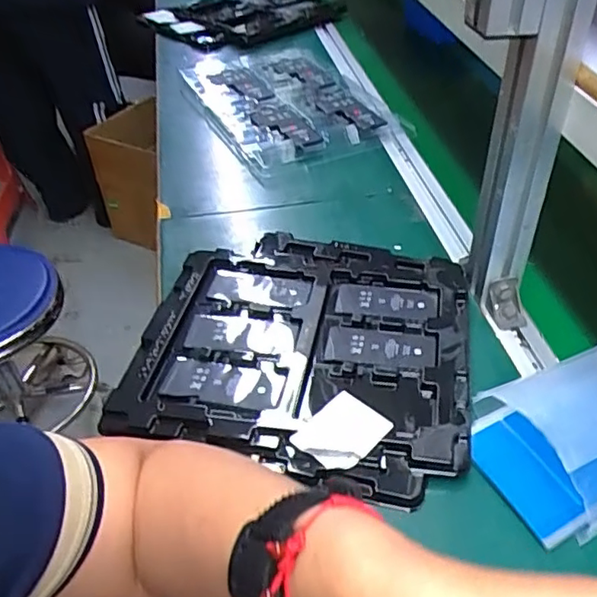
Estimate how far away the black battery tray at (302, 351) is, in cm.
50.8
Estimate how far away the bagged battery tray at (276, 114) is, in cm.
87.7
